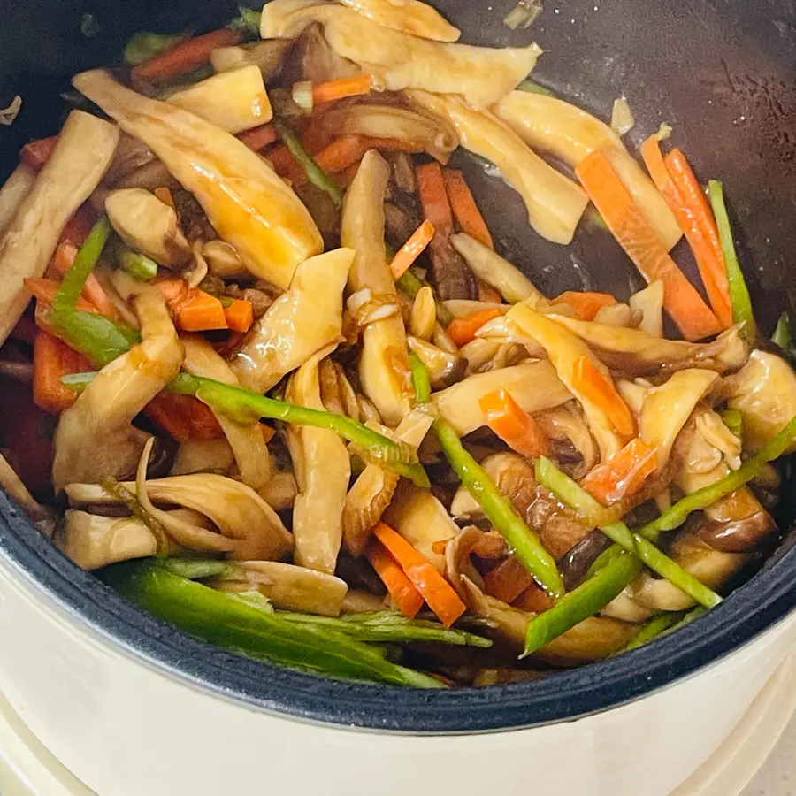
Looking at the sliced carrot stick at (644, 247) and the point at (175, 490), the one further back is the sliced carrot stick at (644, 247).
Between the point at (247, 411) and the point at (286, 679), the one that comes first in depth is the point at (286, 679).
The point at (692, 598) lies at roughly 281 mm from the camera.
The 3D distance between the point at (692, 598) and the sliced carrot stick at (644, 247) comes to 106 mm.
